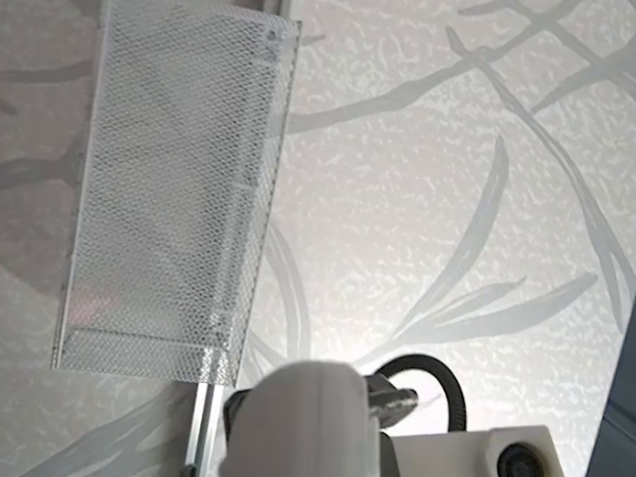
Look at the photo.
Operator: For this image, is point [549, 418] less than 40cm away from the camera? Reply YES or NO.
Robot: NO.
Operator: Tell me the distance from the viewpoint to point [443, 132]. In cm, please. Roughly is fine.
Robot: About 75cm.
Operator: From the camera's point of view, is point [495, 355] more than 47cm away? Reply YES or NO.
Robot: YES.
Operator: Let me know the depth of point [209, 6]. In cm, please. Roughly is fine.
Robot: About 55cm.
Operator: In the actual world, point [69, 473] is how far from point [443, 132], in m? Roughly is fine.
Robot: About 0.58m.
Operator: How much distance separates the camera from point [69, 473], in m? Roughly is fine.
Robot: About 0.73m.
